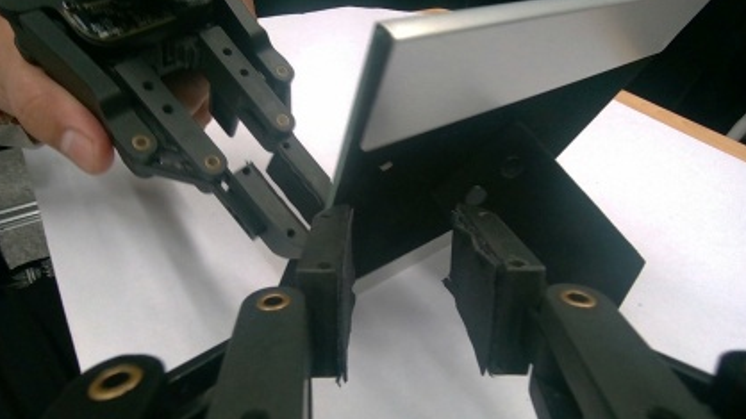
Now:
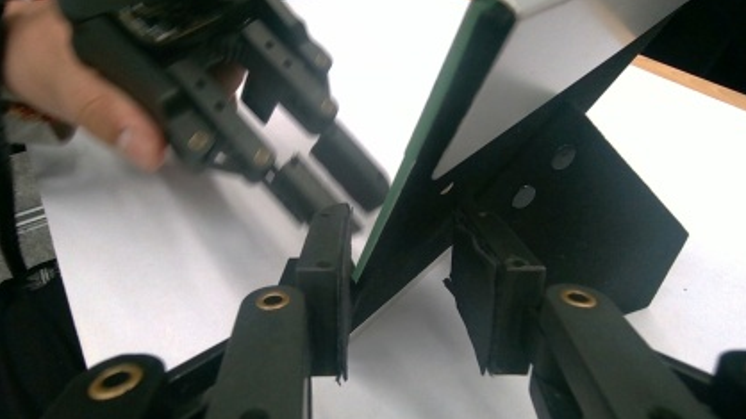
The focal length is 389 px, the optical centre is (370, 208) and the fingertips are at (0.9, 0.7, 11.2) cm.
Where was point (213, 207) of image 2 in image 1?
[180, 222]
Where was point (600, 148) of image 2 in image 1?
[548, 166]
